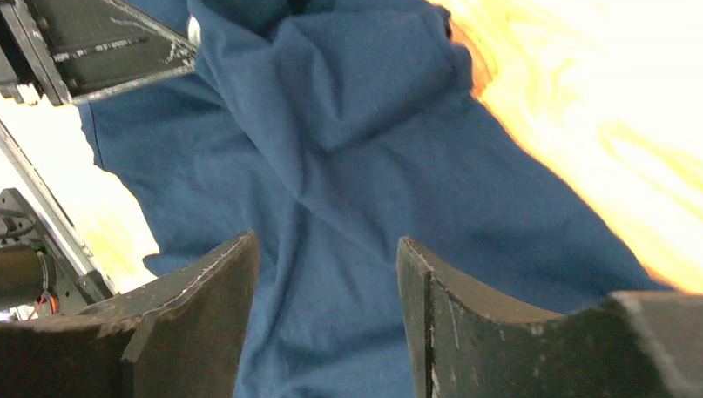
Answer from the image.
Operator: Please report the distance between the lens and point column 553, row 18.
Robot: Around 20.3 centimetres.
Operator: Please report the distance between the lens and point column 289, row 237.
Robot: Around 26.3 centimetres.
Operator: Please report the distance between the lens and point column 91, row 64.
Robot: Around 20.0 centimetres.
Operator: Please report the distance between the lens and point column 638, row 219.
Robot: Around 19.4 centimetres.
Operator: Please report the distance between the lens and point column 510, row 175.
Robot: Around 21.5 centimetres.
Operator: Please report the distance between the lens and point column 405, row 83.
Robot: Around 19.5 centimetres.
